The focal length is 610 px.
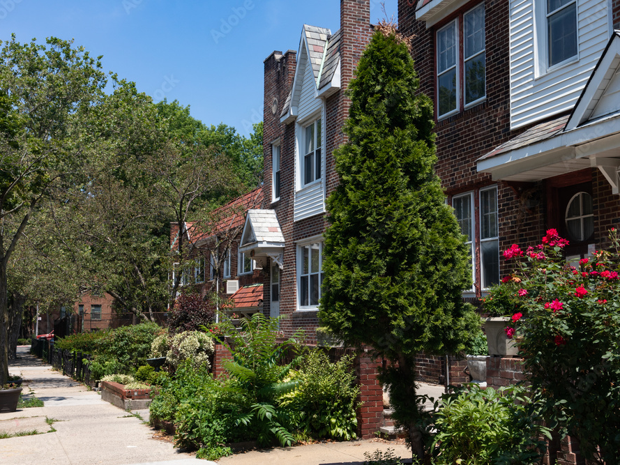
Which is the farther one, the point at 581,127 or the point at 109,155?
the point at 109,155

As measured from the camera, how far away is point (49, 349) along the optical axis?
3025 centimetres

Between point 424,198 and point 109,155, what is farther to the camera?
point 109,155

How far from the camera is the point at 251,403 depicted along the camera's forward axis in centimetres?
909

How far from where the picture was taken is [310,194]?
59.3ft

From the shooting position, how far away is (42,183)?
16.3m

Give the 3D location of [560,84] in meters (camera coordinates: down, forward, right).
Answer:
(-2.43, 10.01, 4.12)

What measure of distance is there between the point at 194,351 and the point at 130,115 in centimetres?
2098

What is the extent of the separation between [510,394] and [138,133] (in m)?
28.2

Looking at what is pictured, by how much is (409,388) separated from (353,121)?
10.1 ft

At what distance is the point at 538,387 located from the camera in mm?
4995

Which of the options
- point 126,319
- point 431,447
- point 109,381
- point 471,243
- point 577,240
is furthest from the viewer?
point 126,319

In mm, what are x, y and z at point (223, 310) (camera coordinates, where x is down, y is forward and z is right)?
(2839, 22349, -3140)

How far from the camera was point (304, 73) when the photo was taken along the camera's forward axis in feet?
62.1

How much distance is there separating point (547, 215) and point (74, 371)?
18.0 metres

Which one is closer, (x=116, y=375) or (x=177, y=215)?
(x=116, y=375)

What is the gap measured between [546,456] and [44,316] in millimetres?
69720

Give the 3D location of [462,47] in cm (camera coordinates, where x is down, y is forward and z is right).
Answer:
(-384, 1264, 315)

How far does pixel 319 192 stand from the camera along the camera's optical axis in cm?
1750

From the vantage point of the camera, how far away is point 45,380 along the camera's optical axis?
69.6 ft

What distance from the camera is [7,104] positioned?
15428mm

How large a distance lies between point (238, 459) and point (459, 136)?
299 inches

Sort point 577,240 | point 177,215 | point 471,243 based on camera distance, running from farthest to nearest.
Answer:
point 177,215, point 471,243, point 577,240
